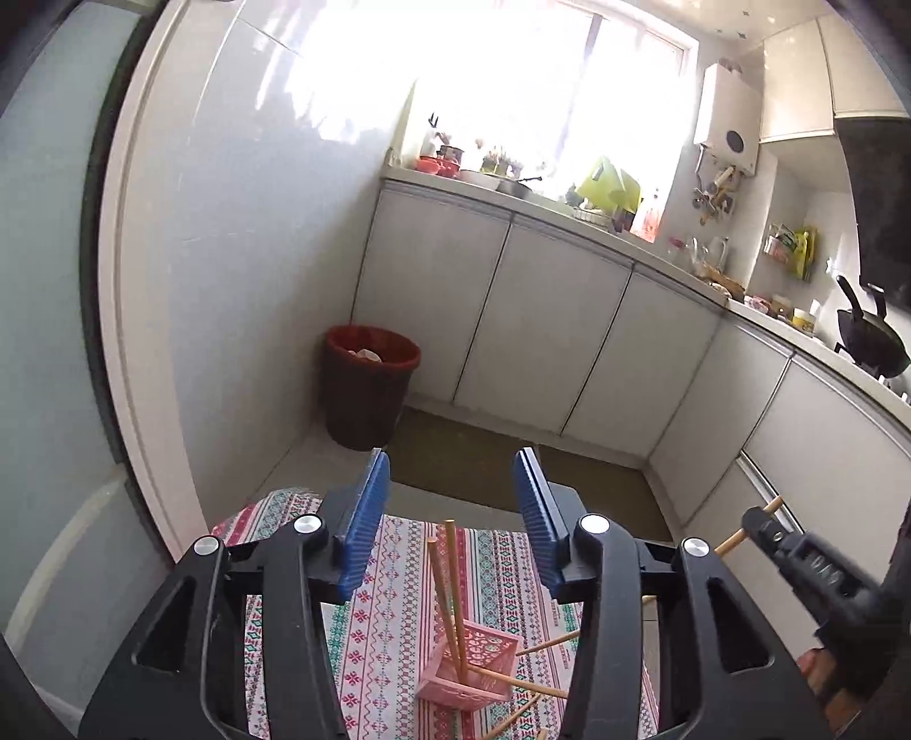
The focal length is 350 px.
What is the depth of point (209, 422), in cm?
48.0
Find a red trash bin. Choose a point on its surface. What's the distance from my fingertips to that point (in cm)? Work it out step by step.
Where the fingertips would meet: at (454, 463), depth ≈ 13.1 cm
Red trash bin: at (367, 385), depth ≈ 87.6 cm
Forward = object depth − fingertip depth = 87.6 − 13.1 = 74.5 cm
Right of the fingertips ≈ -22.3 cm
Down from the fingertips ≈ -0.2 cm
Distance = √(forward² + right² + down²) = √(74.5² + (-22.3)² + (-0.2)²) = 77.8 cm
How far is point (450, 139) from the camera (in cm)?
132.2
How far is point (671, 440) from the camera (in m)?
1.099
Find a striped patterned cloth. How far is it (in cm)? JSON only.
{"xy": [393, 592], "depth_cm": 37.2}
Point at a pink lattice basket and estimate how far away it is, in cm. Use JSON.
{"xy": [489, 642], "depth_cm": 27.1}
